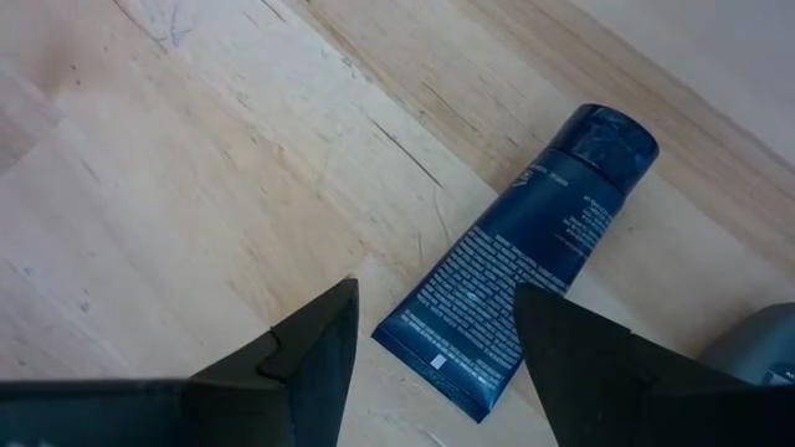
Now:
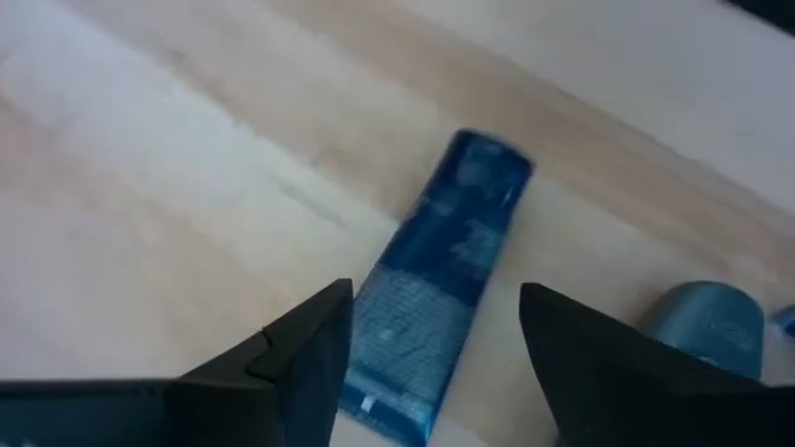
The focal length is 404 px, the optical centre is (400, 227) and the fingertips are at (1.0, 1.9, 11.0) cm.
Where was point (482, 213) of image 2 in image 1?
[597, 192]
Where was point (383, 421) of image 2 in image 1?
[451, 381]
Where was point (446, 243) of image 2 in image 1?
[558, 215]
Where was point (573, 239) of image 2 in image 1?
[672, 238]
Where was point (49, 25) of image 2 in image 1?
out of view
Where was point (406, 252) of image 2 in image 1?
[508, 219]
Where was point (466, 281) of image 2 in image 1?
[566, 257]
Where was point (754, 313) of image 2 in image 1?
out of view
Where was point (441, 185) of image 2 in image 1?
[559, 157]
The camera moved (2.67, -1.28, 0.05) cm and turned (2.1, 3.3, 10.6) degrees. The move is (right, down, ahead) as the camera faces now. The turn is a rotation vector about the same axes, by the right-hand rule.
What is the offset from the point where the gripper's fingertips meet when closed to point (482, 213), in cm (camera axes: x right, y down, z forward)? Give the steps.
Same point in image 1: (597, 192)
Lens distortion: small
Without the rotation = (597, 192) rotated by (-2.1, -3.3, -10.6) degrees = (560, 175)
Disparity in x = 560 - 482 = 78 px
Pixels from centre = 560 - 400 = 160 px
Depth = (focal length * move right - pixels from centre * move ahead) / disparity = (404 * 2.67 - 160 * 0.05) / 78 = (1078.68 - 8) / 78 = 1070.68 / 78 = 13.7 cm
Right of the camera = (x - centre x) * depth / focal length = (482 - 400) * 13.7 / 404 = 2.8 cm
Down from the camera = (y - centre y) * depth / focal length = (213 - 227) * 13.7 / 404 = -0.5 cm
From the fingertips = (right, down, depth) - fingertips = (2.8, -0.5, 13.7) - (1.0, 1.9, 11.0) = (1.8, -2.4, 2.7) cm
Between the fingers? no
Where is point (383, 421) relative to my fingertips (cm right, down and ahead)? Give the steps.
Same point in image 1: (451, 381)
Lens distortion: small
Without the rotation = (451, 381) rotated by (-2.1, -3.3, -10.6) degrees = (457, 387)
Disparity in x = 457 - 383 = 74 px
Pixels from centre = 457 - 400 = 57 px
Depth = (focal length * move right - pixels from centre * move ahead) / disparity = (404 * 2.67 - 57 * 0.05) / 74 = (1078.68 - 2.85) / 74 = 1075.83 / 74 = 14.5 cm
Right of the camera = (x - centre x) * depth / focal length = (383 - 400) * 14.5 / 404 = -0.6 cm
Down from the camera = (y - centre y) * depth / focal length = (421 - 227) * 14.5 / 404 = 7.0 cm
From the fingertips = (right, down, depth) - fingertips = (-0.6, 7.0, 14.5) - (1.0, 1.9, 11.0) = (-1.6, 5.1, 3.5) cm
Between the fingers? no
